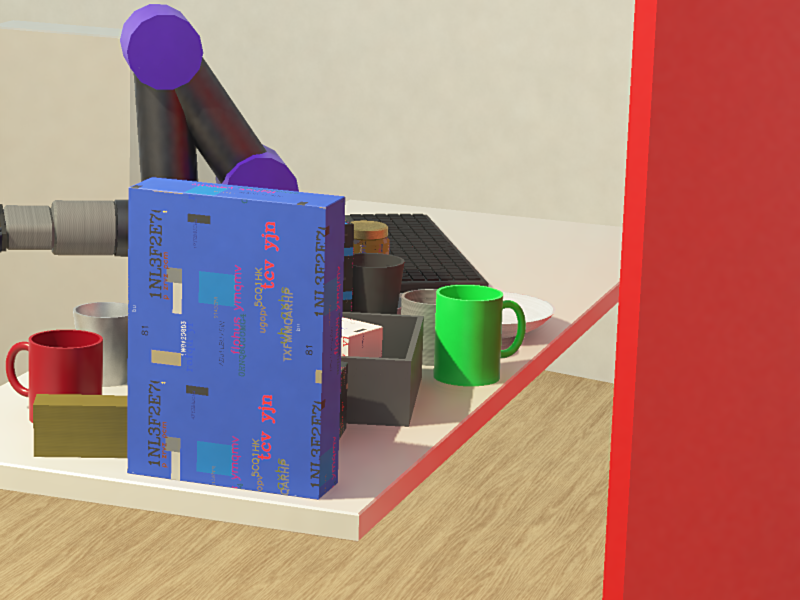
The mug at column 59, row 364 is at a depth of 2.62 m.
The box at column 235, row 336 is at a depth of 2.42 m.
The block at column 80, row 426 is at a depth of 2.53 m.
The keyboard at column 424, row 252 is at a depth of 3.44 m.
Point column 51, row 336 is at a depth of 2.68 m.
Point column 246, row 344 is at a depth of 2.42 m.
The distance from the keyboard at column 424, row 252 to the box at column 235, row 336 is 1.04 m.
